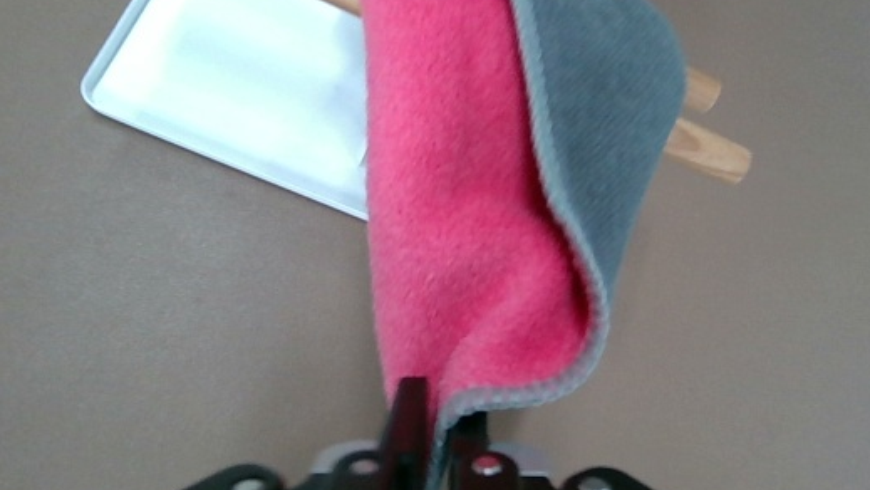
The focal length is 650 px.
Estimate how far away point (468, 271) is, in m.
0.153
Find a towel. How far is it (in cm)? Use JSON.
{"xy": [525, 78], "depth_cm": 15.9}
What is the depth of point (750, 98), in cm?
38.9
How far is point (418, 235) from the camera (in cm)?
15.3
